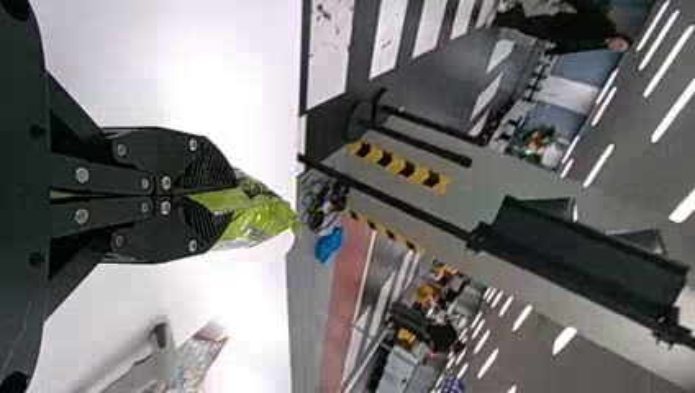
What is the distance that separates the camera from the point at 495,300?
1106.2cm

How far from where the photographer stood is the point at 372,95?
274.6cm

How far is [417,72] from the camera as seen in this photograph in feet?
10.877

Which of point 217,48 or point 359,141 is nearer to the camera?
point 217,48

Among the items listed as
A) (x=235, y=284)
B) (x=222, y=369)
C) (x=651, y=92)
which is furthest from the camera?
(x=651, y=92)

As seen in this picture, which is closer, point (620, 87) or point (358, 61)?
point (358, 61)

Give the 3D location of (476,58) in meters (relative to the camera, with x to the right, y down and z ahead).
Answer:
(1.833, -1.956, 5.050)

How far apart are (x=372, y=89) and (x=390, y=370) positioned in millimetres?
9106

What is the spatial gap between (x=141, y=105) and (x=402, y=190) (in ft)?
7.794

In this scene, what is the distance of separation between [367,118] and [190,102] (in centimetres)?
231.6

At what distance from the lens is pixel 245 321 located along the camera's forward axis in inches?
39.46

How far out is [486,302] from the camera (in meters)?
12.339

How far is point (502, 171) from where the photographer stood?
9.006 feet

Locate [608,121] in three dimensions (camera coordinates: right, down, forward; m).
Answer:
(6.445, -1.802, 8.690)

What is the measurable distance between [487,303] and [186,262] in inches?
511.98

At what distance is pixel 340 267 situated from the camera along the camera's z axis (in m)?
3.951

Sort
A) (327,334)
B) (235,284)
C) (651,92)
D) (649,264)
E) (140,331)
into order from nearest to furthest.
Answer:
(140,331)
(235,284)
(649,264)
(327,334)
(651,92)

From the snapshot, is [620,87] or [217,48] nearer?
[217,48]

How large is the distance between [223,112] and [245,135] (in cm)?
6.6

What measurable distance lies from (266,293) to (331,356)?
4945 millimetres

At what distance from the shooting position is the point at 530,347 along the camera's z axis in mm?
6486

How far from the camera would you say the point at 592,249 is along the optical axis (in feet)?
4.855

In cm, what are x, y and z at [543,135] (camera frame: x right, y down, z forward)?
(583.0, -178.5, 1053.5)
